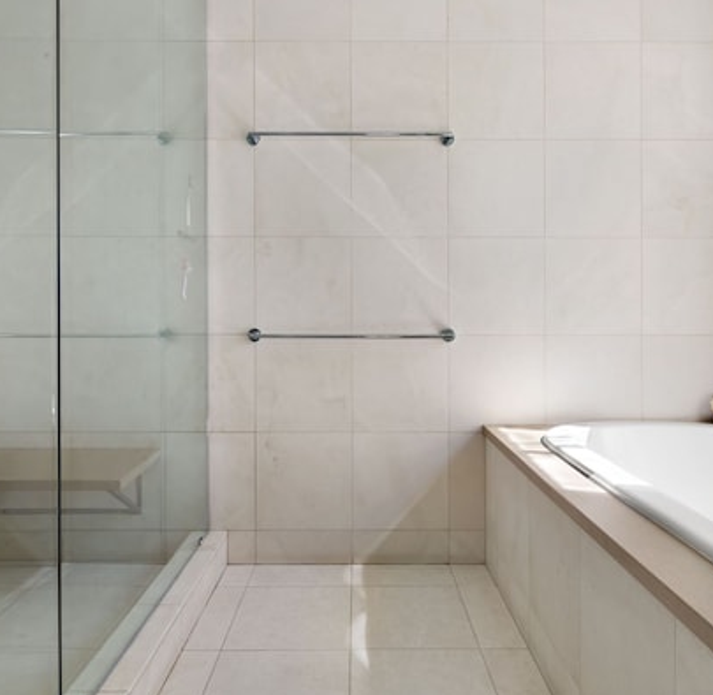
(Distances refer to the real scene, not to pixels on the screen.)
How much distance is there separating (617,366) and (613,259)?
387 millimetres

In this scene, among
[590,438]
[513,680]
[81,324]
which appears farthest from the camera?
[590,438]

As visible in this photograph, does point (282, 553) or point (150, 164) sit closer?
point (150, 164)

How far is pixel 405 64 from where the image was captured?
2.30 meters

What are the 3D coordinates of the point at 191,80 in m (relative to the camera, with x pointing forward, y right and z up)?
(2.12, -0.54, 0.87)

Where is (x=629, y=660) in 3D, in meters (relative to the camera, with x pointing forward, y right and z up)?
(1.11, 0.47, -0.53)

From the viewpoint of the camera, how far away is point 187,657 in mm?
1752

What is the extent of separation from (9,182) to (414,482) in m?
1.72

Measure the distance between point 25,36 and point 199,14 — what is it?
4.48 ft

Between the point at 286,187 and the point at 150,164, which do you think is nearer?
the point at 150,164

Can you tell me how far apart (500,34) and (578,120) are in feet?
1.35

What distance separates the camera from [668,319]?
2.33 metres

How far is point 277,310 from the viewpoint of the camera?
2.33 meters

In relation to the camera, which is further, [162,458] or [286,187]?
[286,187]

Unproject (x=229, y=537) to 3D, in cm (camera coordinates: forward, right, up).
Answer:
(238, -46, -69)

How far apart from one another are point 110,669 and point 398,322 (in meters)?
1.37

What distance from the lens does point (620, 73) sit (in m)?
2.30

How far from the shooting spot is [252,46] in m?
2.31

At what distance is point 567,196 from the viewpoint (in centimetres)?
231

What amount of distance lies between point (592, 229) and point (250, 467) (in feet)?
4.90

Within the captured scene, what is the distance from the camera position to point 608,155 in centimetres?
231

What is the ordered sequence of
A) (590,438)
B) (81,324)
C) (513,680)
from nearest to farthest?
(81,324) → (513,680) → (590,438)

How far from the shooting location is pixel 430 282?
2.32 m
